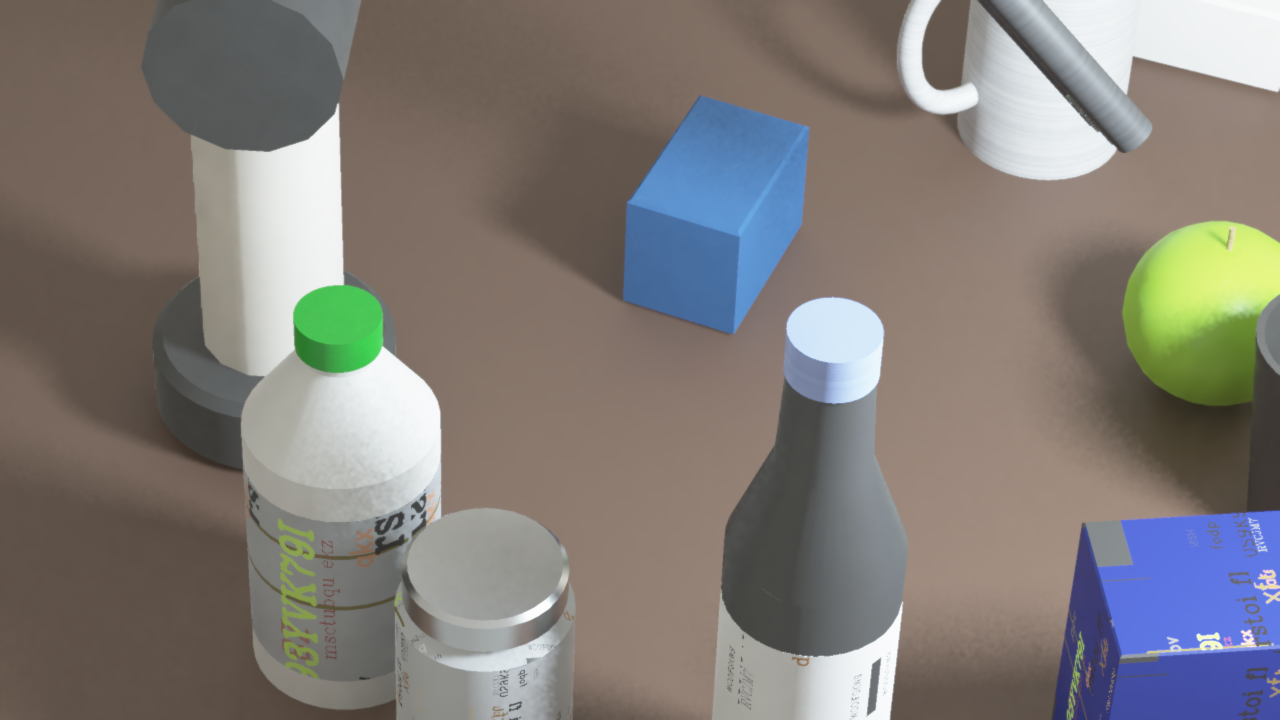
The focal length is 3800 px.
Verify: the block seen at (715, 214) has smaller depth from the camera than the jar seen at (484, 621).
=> no
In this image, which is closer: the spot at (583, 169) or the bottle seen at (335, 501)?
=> the bottle seen at (335, 501)
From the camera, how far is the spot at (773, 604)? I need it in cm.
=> about 122 centimeters
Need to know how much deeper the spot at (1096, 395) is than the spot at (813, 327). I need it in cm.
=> about 32 centimeters
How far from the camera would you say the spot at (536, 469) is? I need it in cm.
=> about 145 centimeters
